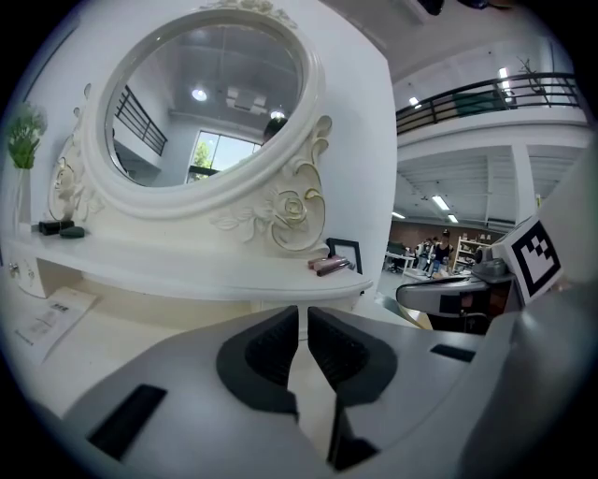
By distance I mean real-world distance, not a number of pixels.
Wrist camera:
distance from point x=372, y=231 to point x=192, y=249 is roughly 19 inches
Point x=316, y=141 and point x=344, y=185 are 6 inches apart.
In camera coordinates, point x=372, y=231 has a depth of 17 inches.
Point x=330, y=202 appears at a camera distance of 14 inches.
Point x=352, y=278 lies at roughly 9 inches from the camera.
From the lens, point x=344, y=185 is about 14 inches away.
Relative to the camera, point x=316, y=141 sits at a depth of 10 inches.
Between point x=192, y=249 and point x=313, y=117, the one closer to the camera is point x=192, y=249.
